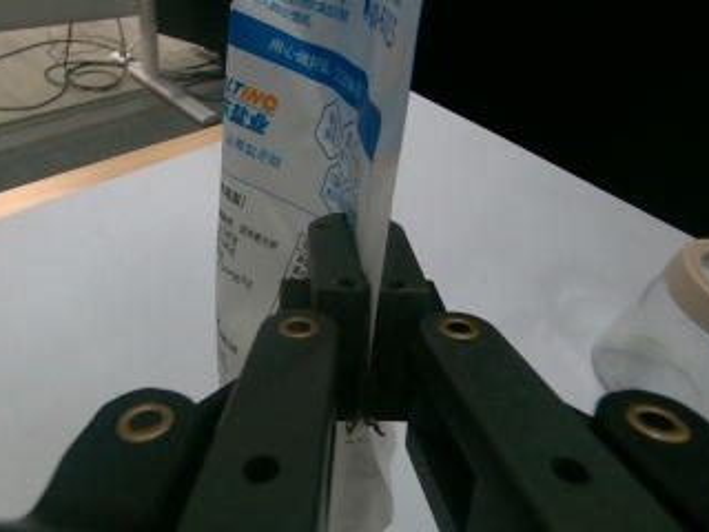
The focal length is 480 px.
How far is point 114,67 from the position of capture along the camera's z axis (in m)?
1.864

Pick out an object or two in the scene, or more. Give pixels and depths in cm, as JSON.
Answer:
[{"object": "salt pouch", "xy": [313, 145], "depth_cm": 12.6}]

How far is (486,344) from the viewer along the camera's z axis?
0.074m

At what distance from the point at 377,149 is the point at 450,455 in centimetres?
5.2

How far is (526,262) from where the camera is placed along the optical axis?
0.397 m

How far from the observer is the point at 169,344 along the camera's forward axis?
0.869 ft

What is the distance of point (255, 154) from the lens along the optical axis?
0.451 ft

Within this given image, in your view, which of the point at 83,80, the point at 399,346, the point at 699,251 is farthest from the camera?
the point at 83,80

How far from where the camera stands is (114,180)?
0.358 m

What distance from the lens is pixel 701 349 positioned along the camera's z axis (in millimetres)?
264

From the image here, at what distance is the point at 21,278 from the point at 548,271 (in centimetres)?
37.5

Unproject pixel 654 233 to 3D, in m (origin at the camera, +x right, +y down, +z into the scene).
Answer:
(0.283, -0.030, 0.475)

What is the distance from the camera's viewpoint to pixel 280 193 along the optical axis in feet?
0.454

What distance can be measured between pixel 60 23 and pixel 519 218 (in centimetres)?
159.8

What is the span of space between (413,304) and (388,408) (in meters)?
0.020

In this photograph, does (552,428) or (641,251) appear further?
(641,251)

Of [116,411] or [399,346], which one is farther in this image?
[399,346]

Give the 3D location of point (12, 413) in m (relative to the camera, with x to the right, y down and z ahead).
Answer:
(-0.164, 0.071, 0.217)
